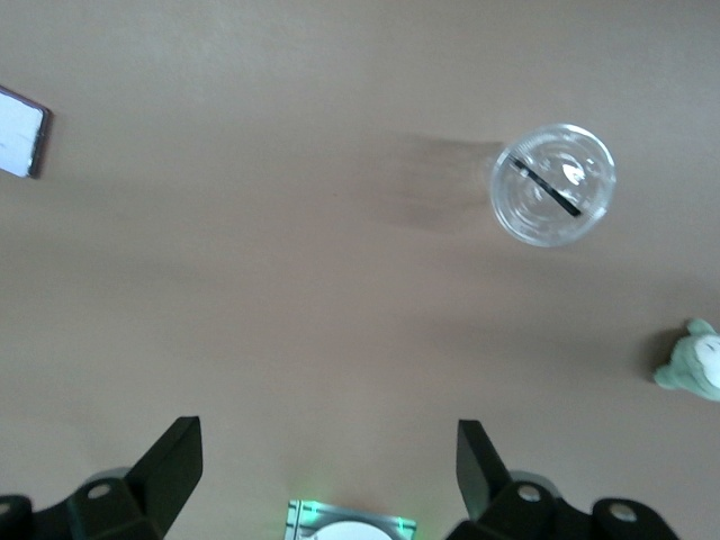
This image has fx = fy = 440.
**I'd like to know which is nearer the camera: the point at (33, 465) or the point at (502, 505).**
The point at (502, 505).

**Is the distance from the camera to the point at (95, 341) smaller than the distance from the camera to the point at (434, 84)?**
Nope.

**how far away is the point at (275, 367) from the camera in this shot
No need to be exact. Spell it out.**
Fifty-eight centimetres.

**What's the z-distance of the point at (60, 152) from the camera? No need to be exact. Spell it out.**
Fifty-one centimetres.

